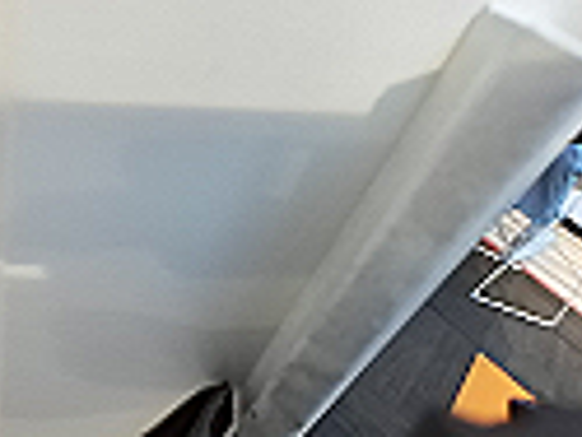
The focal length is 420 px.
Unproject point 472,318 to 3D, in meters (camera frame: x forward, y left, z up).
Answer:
(1.964, -0.864, -0.478)

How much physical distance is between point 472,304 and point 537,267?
0.888m

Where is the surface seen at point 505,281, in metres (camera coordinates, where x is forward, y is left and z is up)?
(2.349, -1.216, -0.358)

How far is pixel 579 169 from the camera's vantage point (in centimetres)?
175.0

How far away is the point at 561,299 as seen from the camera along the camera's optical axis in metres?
2.455

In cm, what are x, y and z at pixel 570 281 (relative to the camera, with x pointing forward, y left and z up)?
(264.3, -179.0, -40.4)

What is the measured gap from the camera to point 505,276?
2386 millimetres

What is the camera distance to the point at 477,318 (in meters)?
1.977

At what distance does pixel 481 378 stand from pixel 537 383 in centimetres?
33.3

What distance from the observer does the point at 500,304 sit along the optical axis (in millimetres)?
2152

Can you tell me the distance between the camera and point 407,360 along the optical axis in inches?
62.79

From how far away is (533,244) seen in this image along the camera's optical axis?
1973 millimetres

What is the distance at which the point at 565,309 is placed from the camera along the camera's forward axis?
93.35 inches

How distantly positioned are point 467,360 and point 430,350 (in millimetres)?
184

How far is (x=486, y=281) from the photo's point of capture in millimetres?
2214

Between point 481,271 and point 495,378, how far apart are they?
0.764 meters

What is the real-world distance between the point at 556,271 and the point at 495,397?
4.721 ft
